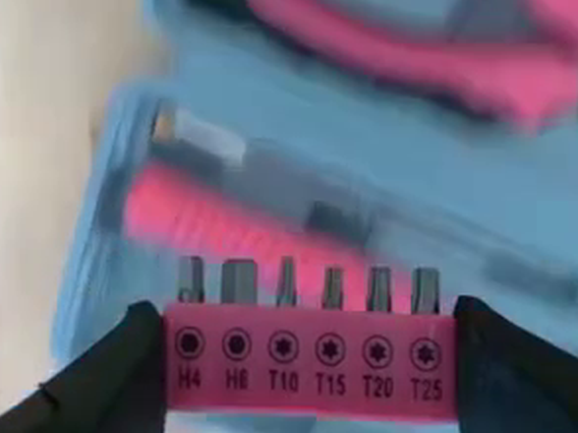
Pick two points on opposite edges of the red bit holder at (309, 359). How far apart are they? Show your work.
Real size ≈ 1.7 cm
Edges: (307, 414), (312, 309)
Apparent size = √((312 − 307)² + (414 − 309)²) = 105 px
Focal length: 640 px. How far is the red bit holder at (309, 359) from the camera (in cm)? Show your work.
Distance = focal length × real size ÷ apparent size = 640 × 1.7 ÷ 105 = 10.4 cm
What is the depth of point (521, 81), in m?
0.179
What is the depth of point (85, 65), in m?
0.206
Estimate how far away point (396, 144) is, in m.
0.196
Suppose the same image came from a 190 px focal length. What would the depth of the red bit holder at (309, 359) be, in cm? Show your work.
Distance = focal length × real size ÷ apparent size = 190 × 1.7 ÷ 105 = 3.1 cm
